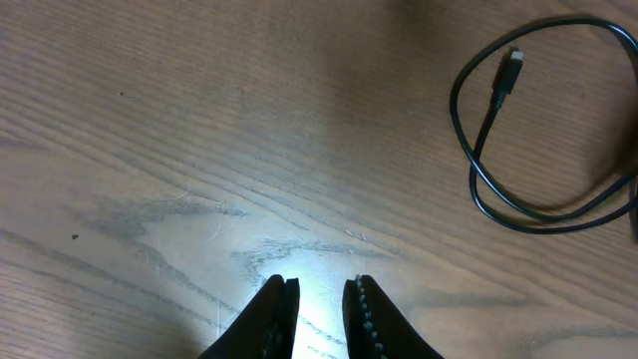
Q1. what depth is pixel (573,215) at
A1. About 22.4 cm

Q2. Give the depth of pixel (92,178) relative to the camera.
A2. About 21.8 cm

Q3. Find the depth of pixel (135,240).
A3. About 22.3 cm

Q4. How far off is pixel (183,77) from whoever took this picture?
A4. About 21.1 cm

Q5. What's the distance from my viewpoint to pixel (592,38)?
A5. About 21.1 cm

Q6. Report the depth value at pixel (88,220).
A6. About 22.1 cm

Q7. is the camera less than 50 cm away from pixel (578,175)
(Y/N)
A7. Y

